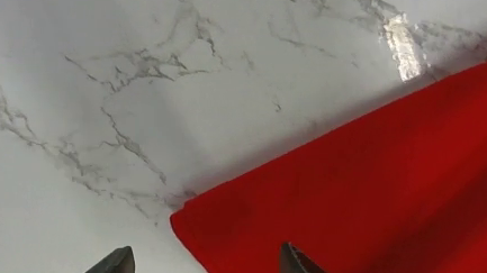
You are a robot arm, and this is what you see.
- Looking at this frame, should the TCP go left to align with the red cloth at pixel (425, 203)?
(1) Yes
(2) No
- 2
- The red cloth at pixel (425, 203): how far in front of the fingers, along the direction the hand points?
(1) 2cm
(2) 3cm
- 2
